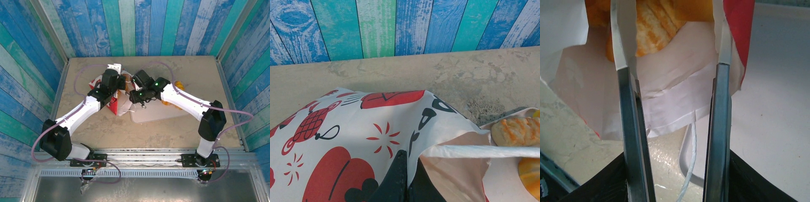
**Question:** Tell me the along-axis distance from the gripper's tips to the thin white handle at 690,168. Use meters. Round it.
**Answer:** 0.11 m.

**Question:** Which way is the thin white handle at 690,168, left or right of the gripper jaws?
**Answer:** Right.

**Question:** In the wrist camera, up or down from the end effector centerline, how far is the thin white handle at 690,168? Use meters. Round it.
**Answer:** Down: 0.14 m.

